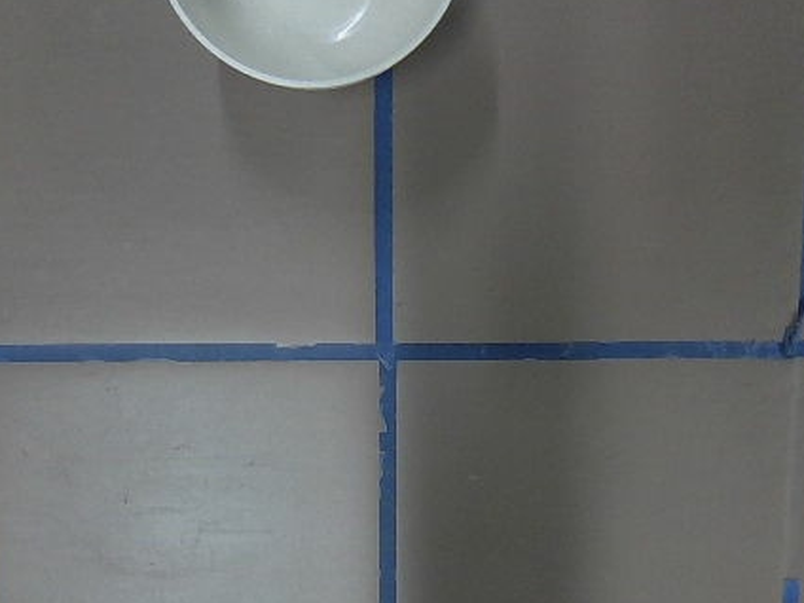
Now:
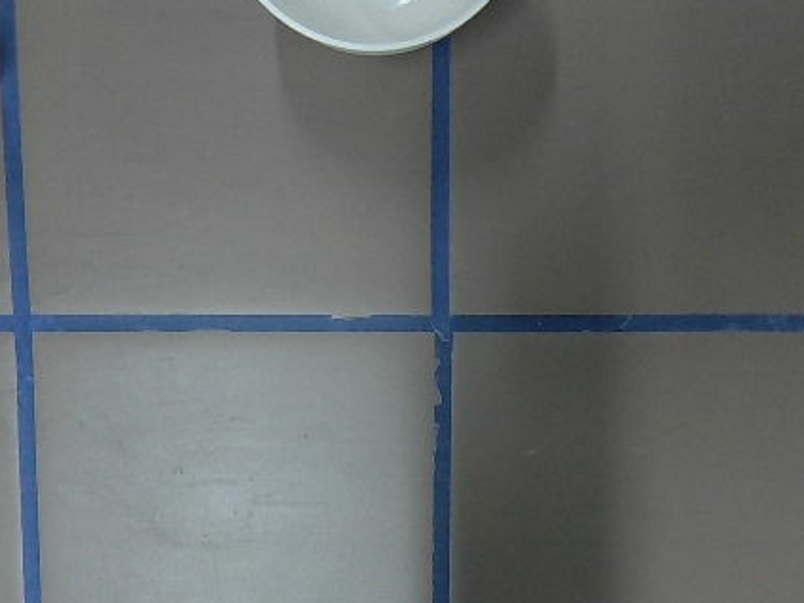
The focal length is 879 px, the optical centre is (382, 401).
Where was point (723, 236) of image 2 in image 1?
[662, 264]
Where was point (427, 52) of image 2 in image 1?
[369, 86]
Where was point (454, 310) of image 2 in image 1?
[398, 338]
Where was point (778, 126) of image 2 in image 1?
[714, 156]
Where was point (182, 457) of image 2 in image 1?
[128, 487]
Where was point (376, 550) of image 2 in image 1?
[323, 577]
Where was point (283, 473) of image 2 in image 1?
[229, 501]
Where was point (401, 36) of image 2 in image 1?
[342, 71]
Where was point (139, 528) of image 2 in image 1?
[85, 557]
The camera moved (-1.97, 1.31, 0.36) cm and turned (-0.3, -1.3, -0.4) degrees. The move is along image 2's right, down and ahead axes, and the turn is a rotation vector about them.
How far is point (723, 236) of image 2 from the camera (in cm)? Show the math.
Same point in image 1: (662, 264)
Lens distortion: small
Corrected for the turn = (662, 264) rotated by (0.3, 1.3, 0.4) degrees = (685, 260)
Shift in x = 685 - 723 = -38 px
Pixels from centre = 685 - 382 = 303 px
Depth = (focal length * move right - pixels from centre * move ahead) / shift = (879 * (-1.97) - 303 * 0.36) / (-38) = (-1731.63 - 109.08) / (-38) = -1840.71 / (-38) = 48.4 cm
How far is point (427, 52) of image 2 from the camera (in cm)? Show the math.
Same point in image 1: (369, 86)
Lens distortion: small
Corrected for the turn = (369, 86) rotated by (0.3, 1.3, 0.4) degrees = (391, 81)
Shift in x = 391 - 427 = -36 px
Pixels from centre = 391 - 382 = 9 px
Depth = (focal length * move right - pixels from centre * move ahead) / shift = (879 * (-1.97) - 9 * 0.36) / (-36) = (-1731.63 - 3.24) / (-36) = -1734.87 / (-36) = 48.2 cm
